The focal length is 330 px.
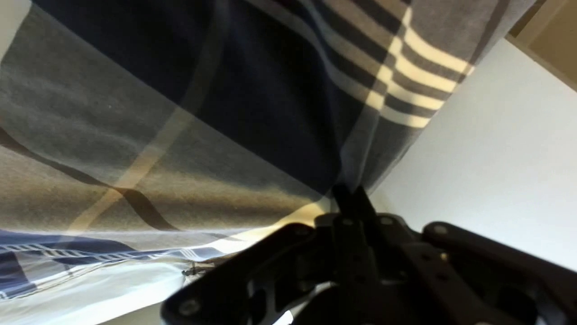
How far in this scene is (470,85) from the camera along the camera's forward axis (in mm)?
1133

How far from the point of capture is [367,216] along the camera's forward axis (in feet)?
0.442

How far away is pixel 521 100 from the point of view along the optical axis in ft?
3.439

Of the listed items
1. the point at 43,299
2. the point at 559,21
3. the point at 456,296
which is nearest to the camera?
the point at 456,296

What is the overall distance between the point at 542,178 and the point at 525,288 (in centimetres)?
117.9

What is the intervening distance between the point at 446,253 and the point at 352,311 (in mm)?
57

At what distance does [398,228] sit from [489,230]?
1241mm

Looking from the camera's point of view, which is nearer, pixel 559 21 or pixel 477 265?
pixel 477 265

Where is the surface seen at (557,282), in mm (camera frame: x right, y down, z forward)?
(76, 34, 94)

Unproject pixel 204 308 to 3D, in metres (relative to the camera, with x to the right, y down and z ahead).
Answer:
(-0.022, 0.037, 0.085)

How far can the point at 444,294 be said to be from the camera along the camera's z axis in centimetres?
8.2

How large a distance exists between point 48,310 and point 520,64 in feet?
5.268

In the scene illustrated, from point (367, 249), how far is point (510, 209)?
4.040 ft

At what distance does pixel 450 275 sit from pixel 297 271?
5.2 centimetres

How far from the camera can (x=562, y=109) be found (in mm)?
981

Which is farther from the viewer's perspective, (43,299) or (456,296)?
(43,299)

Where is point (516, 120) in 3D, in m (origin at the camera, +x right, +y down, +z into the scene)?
(0.727, -0.139, 1.064)

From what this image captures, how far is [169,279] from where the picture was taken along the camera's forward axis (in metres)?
1.215

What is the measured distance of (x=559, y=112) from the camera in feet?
3.236

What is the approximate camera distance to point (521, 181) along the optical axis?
3.513ft

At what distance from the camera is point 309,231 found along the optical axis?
121 millimetres

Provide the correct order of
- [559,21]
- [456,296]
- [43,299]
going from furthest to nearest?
[559,21] > [43,299] > [456,296]
